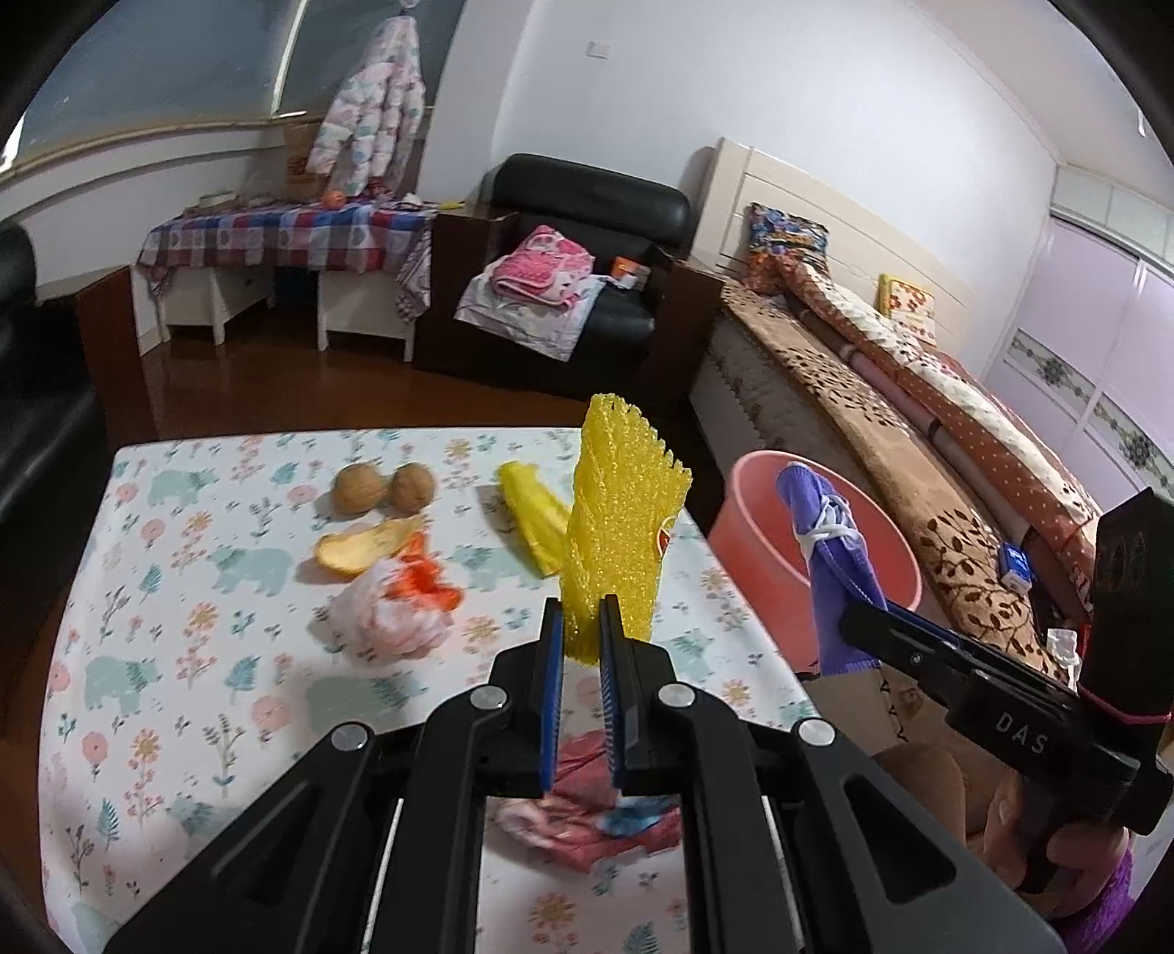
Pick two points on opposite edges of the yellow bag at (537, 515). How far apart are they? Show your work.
Real size ≈ 3.9 cm
Edges: (514, 529), (562, 501)
Size in the image = √((562 - 514)² + (529 - 501)²) = 56 px
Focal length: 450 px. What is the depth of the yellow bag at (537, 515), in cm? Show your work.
Distance from the camera = focal length × real size / size in the image = 450 × 3.9 / 56 = 31.3 cm
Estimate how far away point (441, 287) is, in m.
1.234
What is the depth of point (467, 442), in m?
0.372
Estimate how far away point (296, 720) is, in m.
0.178
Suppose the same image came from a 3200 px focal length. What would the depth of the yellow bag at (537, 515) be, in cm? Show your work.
Distance from the camera = focal length × real size / size in the image = 3200 × 3.9 / 56 = 222.9 cm
